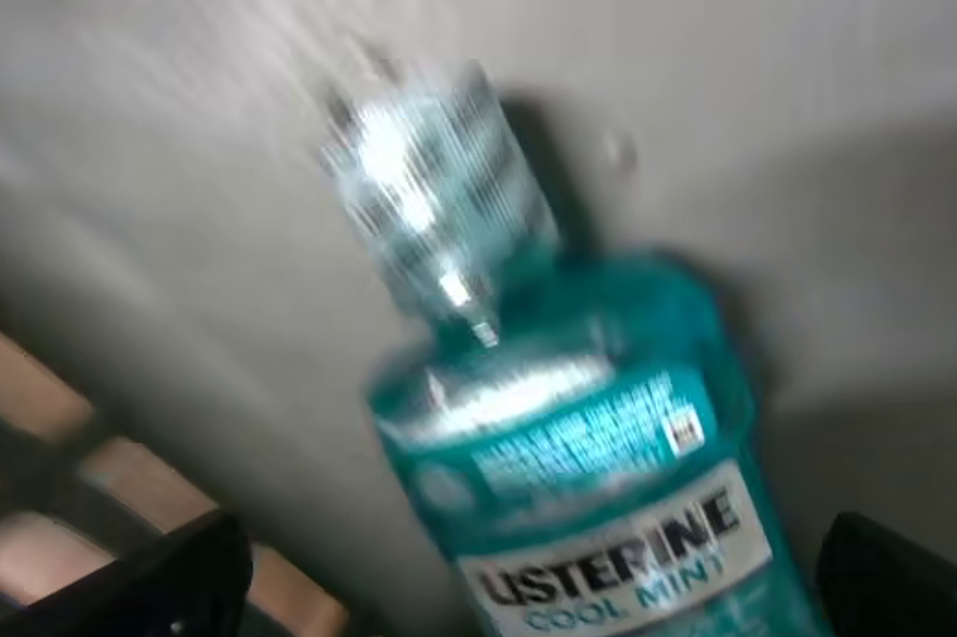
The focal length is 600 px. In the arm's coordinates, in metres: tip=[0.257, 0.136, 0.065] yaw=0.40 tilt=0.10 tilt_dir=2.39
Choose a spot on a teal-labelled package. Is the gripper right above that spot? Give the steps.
Teal-labelled package: at (566, 414)
Where the gripper would land: (530, 482)
Offset right in the picture ~ 0.005 m
Offset up in the picture ~ 0.013 m
Picture right, in the arm's axes = (cos(yaw), sin(yaw)) = (cos(0.40), sin(0.40)) = (0.921, 0.389)
Picture up, in the arm's axes = (-sin(yaw), cos(yaw)) = (-0.389, 0.921)
Move = offset right * picture right + offset up * picture up = 0.005 * (0.921, 0.389) + 0.013 * (-0.389, 0.921) = (0.000, 0.014) m
Goal = tip + move = (0.257, 0.136) + (0.000, 0.014) = (0.257, 0.150) m
Distance to move = sqrt(0.000**2 + 0.014**2) = 0.014 m
Lined up (within 0.02 m)? 0.014 < 0.02, so yes
